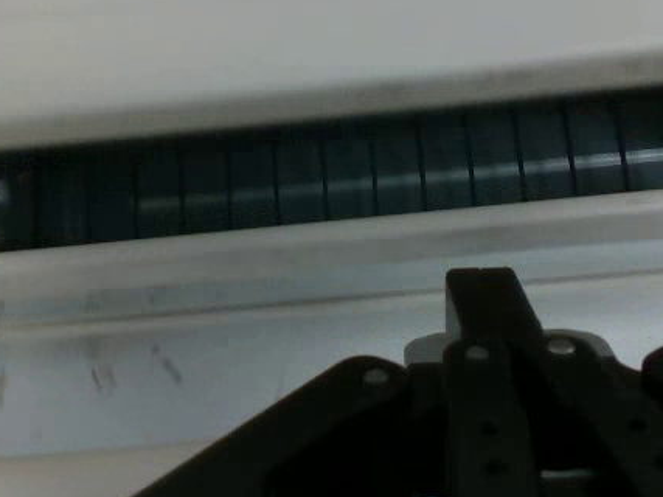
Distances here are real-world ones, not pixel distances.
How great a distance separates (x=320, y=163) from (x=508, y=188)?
0.092 m

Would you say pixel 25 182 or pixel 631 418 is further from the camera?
pixel 25 182

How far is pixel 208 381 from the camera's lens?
49.5cm

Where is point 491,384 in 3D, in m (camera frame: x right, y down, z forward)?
(0.023, 0.019, 0.134)

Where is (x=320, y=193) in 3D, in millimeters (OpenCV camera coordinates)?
(-5, -27, 458)

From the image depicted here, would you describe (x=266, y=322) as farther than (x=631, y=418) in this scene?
Yes

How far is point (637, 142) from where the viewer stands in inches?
17.69

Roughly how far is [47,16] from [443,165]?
0.926 feet

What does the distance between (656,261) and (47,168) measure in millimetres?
309

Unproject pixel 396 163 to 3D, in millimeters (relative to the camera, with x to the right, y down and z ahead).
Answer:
(32, -41, 457)

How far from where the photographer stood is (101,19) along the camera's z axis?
19.6cm

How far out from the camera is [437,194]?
45.1cm

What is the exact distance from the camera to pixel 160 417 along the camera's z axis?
0.493m

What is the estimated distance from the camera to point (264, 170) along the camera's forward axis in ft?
1.525

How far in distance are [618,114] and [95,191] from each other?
260 millimetres

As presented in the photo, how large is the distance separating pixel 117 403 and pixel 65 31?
332 mm

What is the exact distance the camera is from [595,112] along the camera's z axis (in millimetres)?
452

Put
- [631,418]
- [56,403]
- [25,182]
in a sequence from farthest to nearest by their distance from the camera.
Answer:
1. [56,403]
2. [25,182]
3. [631,418]

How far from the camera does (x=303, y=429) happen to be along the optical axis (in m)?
0.130

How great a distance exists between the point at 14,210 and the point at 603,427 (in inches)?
14.22

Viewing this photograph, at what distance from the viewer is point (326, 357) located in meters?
0.491

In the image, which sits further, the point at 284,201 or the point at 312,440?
the point at 284,201

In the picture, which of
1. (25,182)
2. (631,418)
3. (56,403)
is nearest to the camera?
(631,418)
